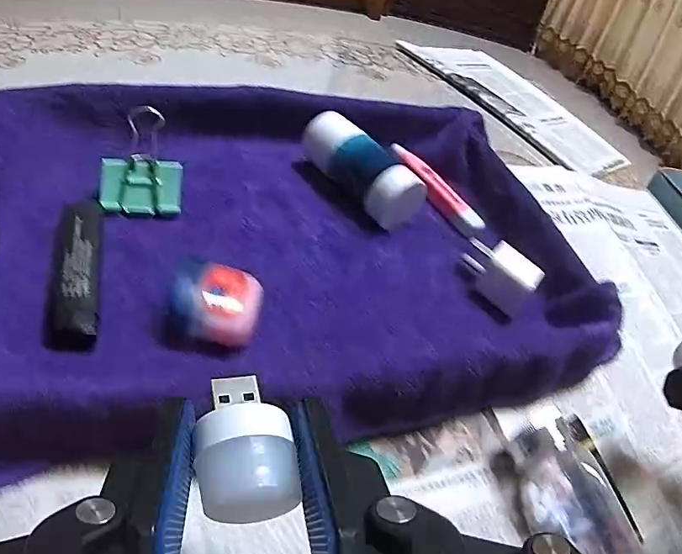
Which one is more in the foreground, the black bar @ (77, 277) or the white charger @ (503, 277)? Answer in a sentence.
When the black bar @ (77, 277) and the white charger @ (503, 277) are compared by distance to the camera, the closer is the black bar.

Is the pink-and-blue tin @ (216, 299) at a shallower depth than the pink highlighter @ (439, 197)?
Yes

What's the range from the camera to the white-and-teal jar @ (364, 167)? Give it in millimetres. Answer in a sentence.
The white-and-teal jar @ (364, 167) is at a depth of 287mm.

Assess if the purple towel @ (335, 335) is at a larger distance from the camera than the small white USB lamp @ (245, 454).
Yes

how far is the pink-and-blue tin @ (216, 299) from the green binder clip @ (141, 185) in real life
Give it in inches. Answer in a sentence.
A straight line from the green binder clip @ (141, 185) to the pink-and-blue tin @ (216, 299) would be 3.4in long.

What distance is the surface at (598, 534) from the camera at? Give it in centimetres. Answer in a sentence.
The surface at (598, 534) lies at roughly 19.7cm from the camera.

